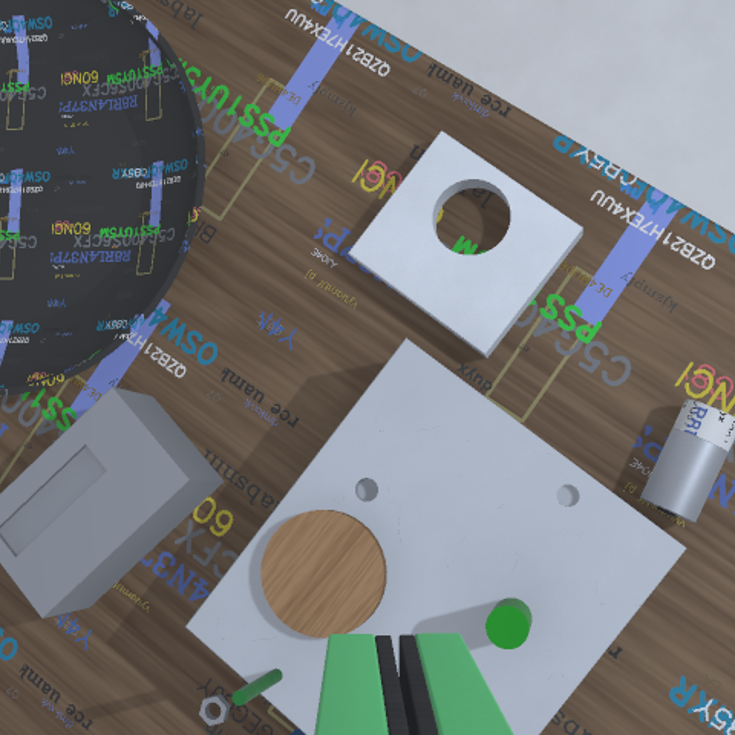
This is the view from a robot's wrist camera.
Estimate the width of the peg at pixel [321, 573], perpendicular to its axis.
55 mm
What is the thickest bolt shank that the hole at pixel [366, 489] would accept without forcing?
10 mm
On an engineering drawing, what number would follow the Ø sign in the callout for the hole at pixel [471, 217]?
38 mm
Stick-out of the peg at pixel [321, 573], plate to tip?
7 mm
